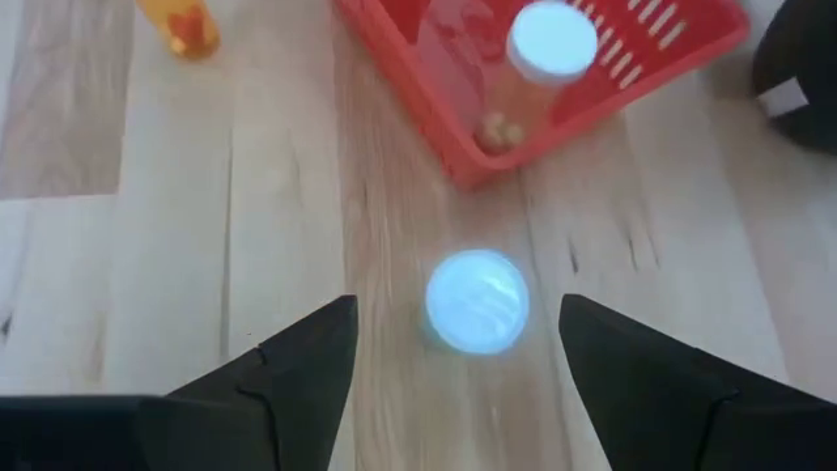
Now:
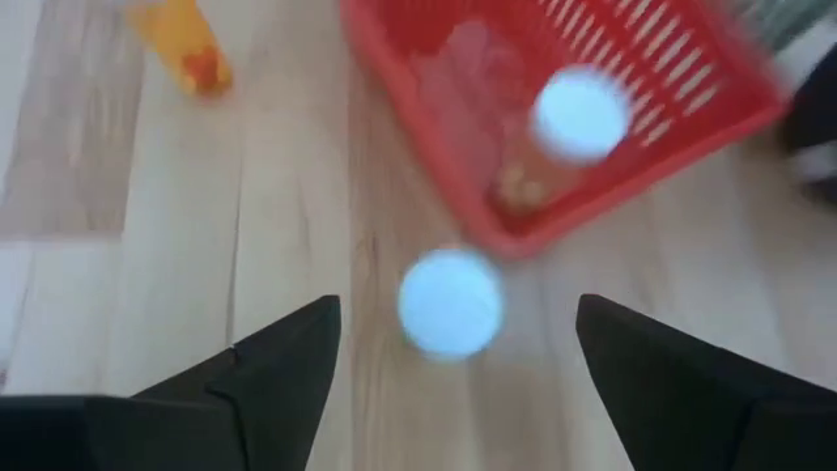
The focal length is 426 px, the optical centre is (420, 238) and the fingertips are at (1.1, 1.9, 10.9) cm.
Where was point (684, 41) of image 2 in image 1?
out of view
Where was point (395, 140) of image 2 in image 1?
[381, 92]
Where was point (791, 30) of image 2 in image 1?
out of view
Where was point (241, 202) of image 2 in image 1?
[232, 156]
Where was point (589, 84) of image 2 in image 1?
[561, 9]
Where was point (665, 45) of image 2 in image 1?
out of view
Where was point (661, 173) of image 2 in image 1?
[634, 94]
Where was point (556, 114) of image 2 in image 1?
[531, 39]
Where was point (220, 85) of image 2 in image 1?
[208, 45]
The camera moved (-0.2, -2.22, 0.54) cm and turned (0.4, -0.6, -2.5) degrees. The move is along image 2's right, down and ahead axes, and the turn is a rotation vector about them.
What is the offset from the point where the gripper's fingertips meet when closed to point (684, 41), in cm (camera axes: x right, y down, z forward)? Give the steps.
In image 1: out of view, so can't triangulate
Depth by eye: about 15.1 cm
Right of the camera: about 9.5 cm
Down from the camera: about -7.1 cm
From the fingertips = (right, down, depth) - fingertips = (9.5, -7.1, 15.1) - (1.1, 1.9, 10.9) = (8.4, -9.0, 4.2) cm
Is that point where the fingertips would close? no
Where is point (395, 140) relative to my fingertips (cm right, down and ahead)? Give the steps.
In image 1: (381, 92)
Lens distortion: small
With the camera's turn undone = (381, 92) rotated by (-0.4, 0.6, 2.5) degrees = (392, 94)
Shift in y = 94 - 140 = -46 px
Pixels from centre = 94 - 238 = -144 px
Depth = (focal length * move down - pixels from centre * move ahead) / shift = (426 * (-2.22) - (-144) * 0.54) / (-46) = (-945.72 - (-77.76)) / (-46) = -867.96 / (-46) = 18.9 cm
Right of the camera = (x - centre x) * depth / focal length = (395 - 420) * 18.9 / 426 = -1.1 cm
Down from the camera = (y - centre y) * depth / focal length = (140 - 238) * 18.9 / 426 = -4.3 cm
From the fingertips = (right, down, depth) - fingertips = (-1.1, -4.3, 18.9) - (1.1, 1.9, 10.9) = (-2.2, -6.2, 8.0) cm
Is that point where the fingertips would close? no
